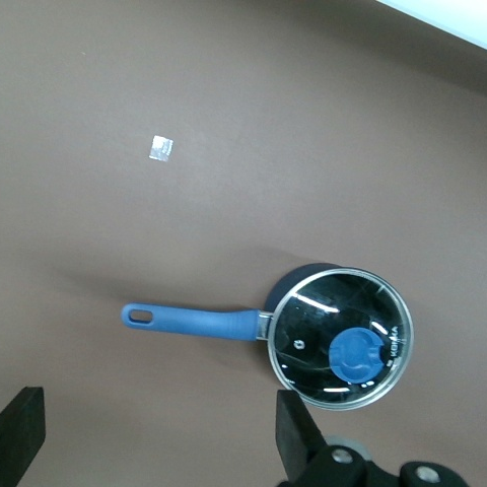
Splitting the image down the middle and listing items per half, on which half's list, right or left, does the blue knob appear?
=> right
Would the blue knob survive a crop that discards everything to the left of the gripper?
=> yes
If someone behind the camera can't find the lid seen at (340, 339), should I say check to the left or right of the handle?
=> right
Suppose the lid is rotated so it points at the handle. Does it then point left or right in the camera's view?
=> left
